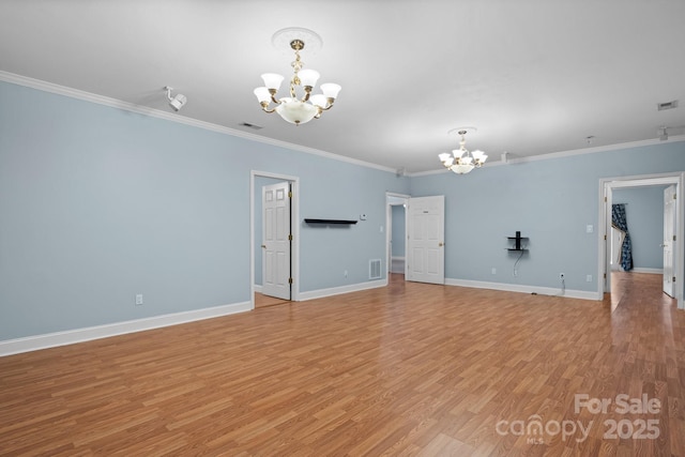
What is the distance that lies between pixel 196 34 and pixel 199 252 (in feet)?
10.0

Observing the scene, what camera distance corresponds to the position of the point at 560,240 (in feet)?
22.1

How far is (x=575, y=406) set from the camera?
2459 mm

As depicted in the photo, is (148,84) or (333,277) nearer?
(148,84)

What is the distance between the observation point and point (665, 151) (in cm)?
573

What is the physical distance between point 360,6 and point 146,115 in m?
3.41

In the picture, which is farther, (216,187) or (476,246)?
(476,246)

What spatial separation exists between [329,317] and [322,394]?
8.04ft

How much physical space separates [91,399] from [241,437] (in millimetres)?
1349

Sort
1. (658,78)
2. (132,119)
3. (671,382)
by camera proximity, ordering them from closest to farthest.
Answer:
(671,382)
(658,78)
(132,119)

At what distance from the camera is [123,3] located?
236 centimetres

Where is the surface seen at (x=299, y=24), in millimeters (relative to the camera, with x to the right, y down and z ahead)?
(-324, -1526, 2539)

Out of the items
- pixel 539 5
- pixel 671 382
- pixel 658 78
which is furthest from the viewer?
pixel 658 78

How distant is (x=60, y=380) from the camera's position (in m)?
2.89

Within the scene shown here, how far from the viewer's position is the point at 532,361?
334 cm

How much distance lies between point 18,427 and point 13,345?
73.1 inches

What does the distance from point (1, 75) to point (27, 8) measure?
1552mm

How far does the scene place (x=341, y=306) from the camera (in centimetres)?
583

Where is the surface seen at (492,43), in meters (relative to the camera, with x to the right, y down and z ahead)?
(1.24, -1.52, 2.80)

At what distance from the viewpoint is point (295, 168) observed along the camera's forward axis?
247 inches

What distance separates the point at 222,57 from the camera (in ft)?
10.1

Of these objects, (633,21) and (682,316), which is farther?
(682,316)

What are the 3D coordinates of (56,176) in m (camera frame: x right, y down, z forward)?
(-3.18, -0.58, 3.77)
